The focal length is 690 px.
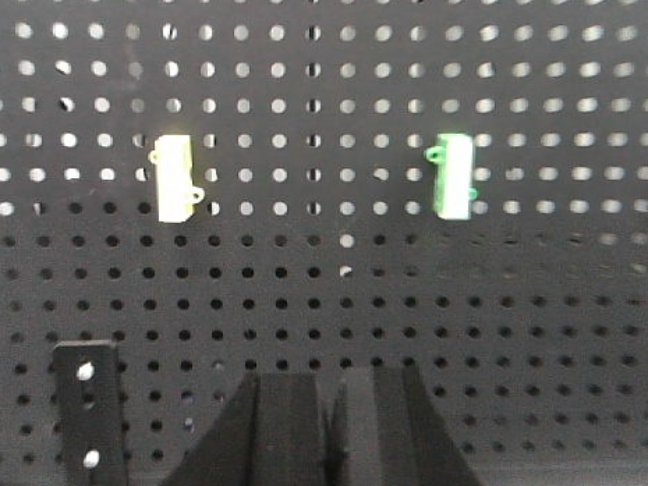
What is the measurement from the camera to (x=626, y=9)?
0.32 metres

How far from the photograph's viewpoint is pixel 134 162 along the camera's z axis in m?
0.32

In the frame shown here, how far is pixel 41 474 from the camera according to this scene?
1.145ft

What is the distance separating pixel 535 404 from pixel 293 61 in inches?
8.25

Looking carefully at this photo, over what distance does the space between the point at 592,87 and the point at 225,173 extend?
17.6cm

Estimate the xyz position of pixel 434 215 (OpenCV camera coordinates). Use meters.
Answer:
(0.053, -0.013, 0.330)

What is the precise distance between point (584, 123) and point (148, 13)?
0.21 m

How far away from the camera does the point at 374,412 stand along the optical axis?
9.7cm

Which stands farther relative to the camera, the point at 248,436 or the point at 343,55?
the point at 343,55

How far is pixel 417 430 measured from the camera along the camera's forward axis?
93 millimetres

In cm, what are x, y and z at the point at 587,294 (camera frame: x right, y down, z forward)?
(13.1, 2.6, 34.3)

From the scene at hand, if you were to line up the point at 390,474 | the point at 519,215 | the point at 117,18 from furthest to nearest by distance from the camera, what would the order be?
the point at 519,215 → the point at 117,18 → the point at 390,474

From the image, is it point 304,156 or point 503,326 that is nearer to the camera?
point 304,156

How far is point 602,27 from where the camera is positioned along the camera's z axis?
316 mm

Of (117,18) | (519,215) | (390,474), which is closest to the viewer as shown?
(390,474)

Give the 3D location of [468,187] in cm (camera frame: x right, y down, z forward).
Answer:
(6.9, -2.7, 32.8)

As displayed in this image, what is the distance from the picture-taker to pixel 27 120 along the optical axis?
0.31 metres

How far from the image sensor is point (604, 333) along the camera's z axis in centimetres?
34.9

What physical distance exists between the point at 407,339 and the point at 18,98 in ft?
0.70

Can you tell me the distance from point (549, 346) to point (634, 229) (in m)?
0.07

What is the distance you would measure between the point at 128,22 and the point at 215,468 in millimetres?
264

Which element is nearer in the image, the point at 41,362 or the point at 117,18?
the point at 117,18

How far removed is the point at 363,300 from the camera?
338 mm
